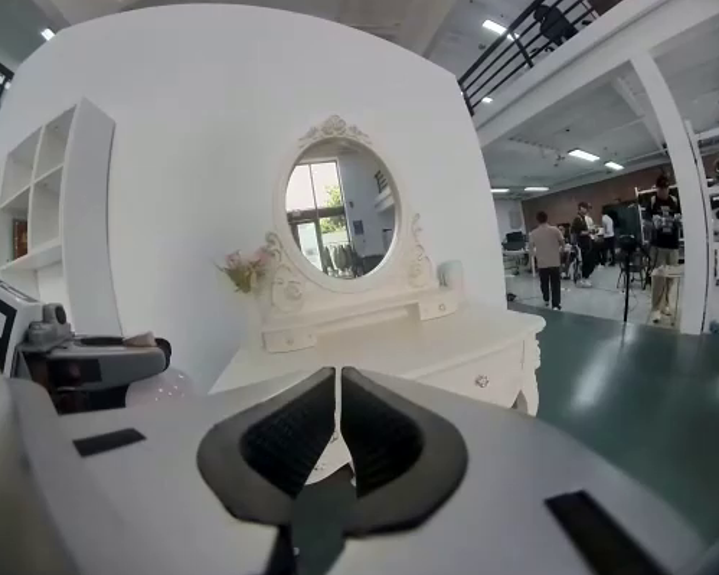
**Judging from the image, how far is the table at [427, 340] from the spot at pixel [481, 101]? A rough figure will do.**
around 376 cm

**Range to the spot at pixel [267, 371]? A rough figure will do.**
around 56 cm

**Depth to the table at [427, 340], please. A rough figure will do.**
around 63 cm

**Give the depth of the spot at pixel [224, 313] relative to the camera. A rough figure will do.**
around 71 cm

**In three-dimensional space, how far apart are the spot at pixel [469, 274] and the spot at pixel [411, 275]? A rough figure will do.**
around 32 cm

